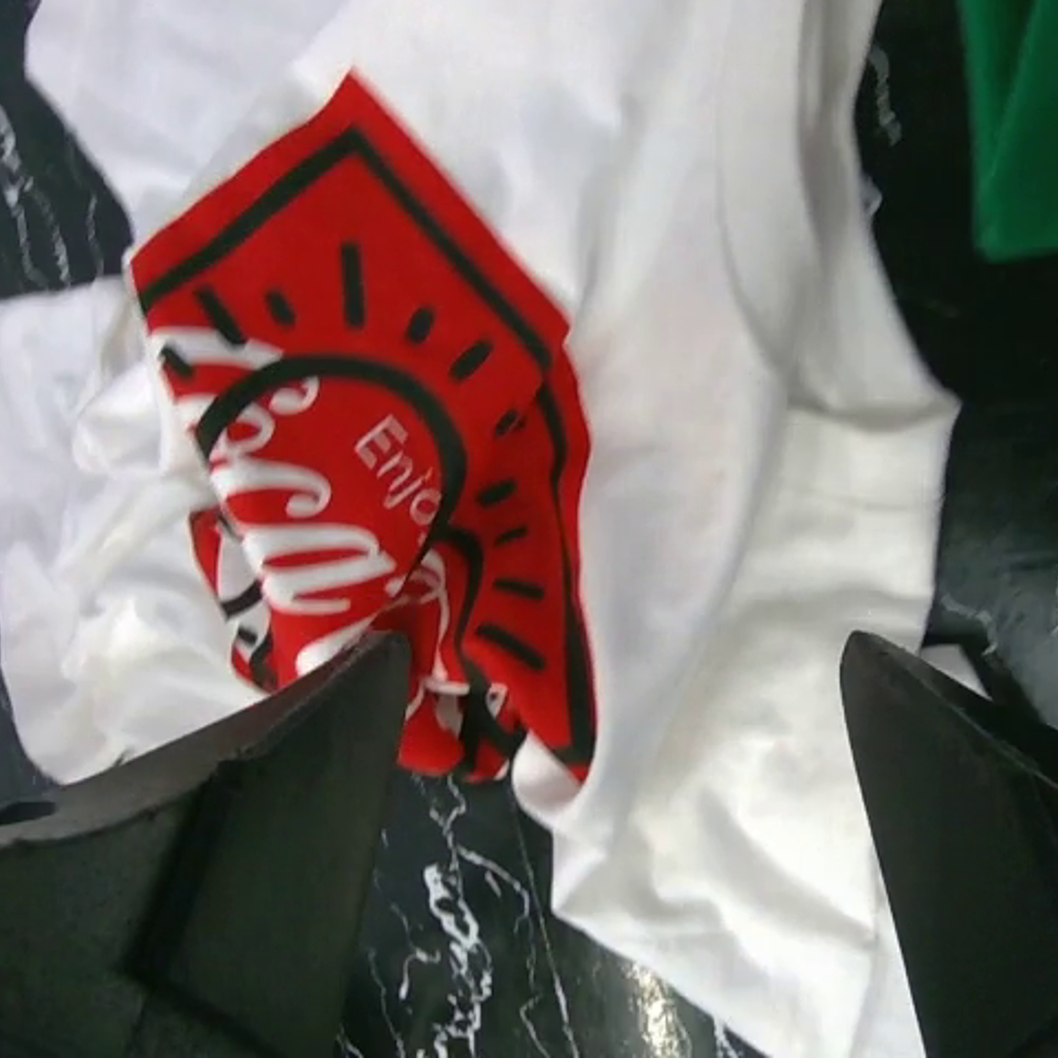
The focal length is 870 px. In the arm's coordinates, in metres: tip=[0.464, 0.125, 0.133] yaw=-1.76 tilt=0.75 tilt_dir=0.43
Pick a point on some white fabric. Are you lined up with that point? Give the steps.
White fabric: pixel (655, 148)
Spot straight below the gripper: (819, 505)
Error right in the image ≈ -0.050 m
Error up in the image ≈ 0.098 m
Image right, in the arm's axes = (cos(yaw), sin(yaw)) = (cos(-1.76), sin(-1.76)) = (-0.188, -0.982)
Image up, in the arm's axes = (-sin(yaw), cos(yaw)) = (0.982, -0.188)
Move = error right × image right + error up × image up = -0.050 × (-0.188, -0.982) + 0.098 × (0.982, -0.188) = (0.106, 0.031) m
Target = tip + move = (0.464, 0.125) + (0.106, 0.031) = (0.570, 0.156) m
Distance to move = √(0.106² + 0.031²) = 0.110 m
Lined up (within 0.02 m)? 0.110 ≥ 0.02, so no
